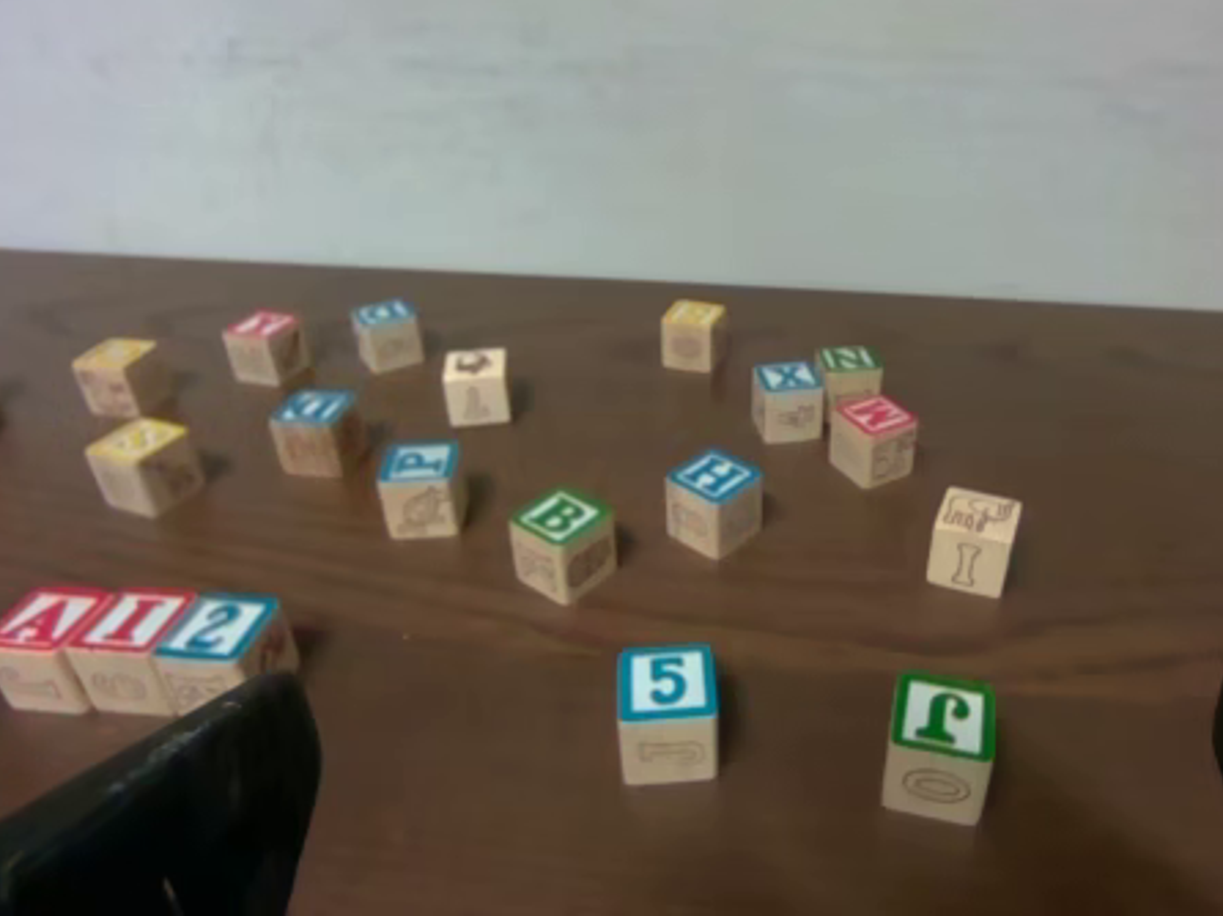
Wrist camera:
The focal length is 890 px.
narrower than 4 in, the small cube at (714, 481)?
yes
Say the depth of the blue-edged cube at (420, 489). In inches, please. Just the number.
14
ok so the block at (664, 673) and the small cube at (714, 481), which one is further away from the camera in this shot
small cube
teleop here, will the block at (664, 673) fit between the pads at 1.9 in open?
yes
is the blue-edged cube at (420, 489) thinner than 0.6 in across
no
